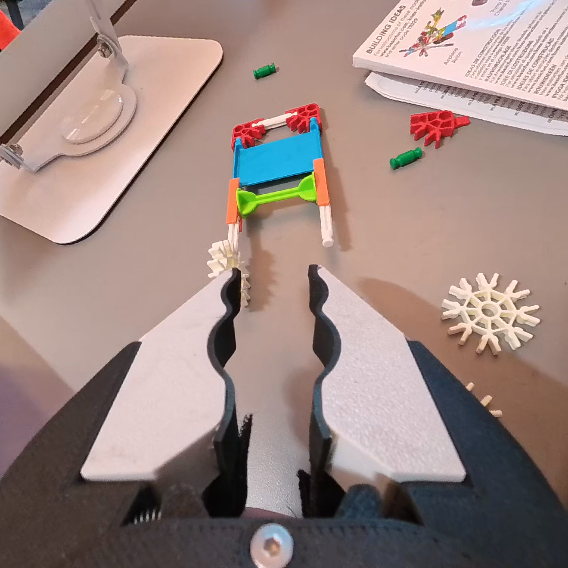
Which of the red connector at pixel (439, 124) and the white document stand at pixel (103, 135) is at the front, depth-wise?
1) the white document stand
2) the red connector
Answer:
2) the red connector
Which of the loose white snowflake connector at pixel (490, 311) and the open booklet at pixel (524, 28) is at the front, depth-wise?
1) the open booklet
2) the loose white snowflake connector
Answer:
2) the loose white snowflake connector
Which of point (542, 423) and point (349, 298) is at the front, depth-wise?
1) point (349, 298)
2) point (542, 423)
Answer:
1) point (349, 298)
Which of point (138, 451) and point (435, 125) is at the front, depth-wise?
1) point (435, 125)
2) point (138, 451)
Answer:
2) point (138, 451)
Which of point (124, 396) and point (302, 59) is at the front, depth-wise?
1) point (124, 396)
2) point (302, 59)
Answer:
1) point (124, 396)
From the loose white snowflake connector at pixel (490, 311), how far is the white document stand at pixel (103, 135)?
1) 316 millimetres
2) 527 millimetres
3) 190 millimetres
Answer:
1) 316 millimetres
Is point (109, 383) out past 40 millimetres from the camera?
1) No
2) Yes
Answer:
2) Yes
Calculate the distance from the red connector at pixel (439, 124) to the open booklet at pixel (524, 28).
1) 118 millimetres
2) 63 millimetres
3) 34 millimetres
4) 18 millimetres
Answer:
2) 63 millimetres
